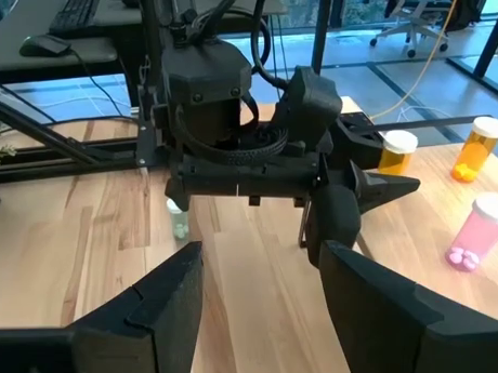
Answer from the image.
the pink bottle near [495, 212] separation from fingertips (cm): 20.9
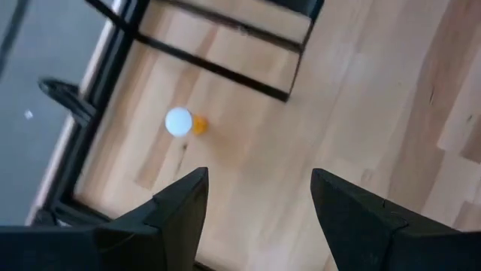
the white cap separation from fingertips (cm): 14.1
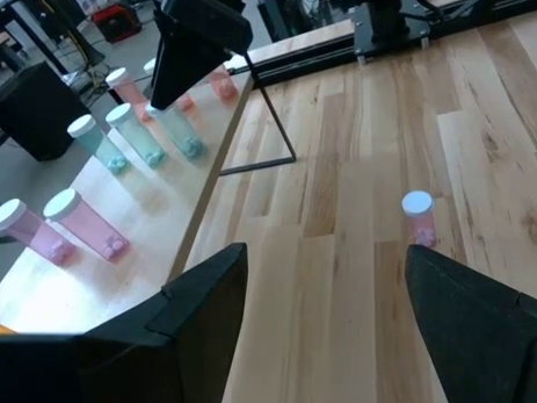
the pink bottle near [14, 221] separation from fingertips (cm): 30.2
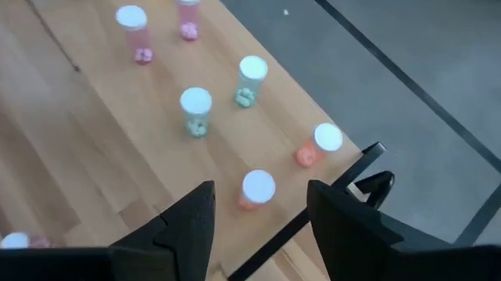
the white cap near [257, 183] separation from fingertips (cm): 10.7
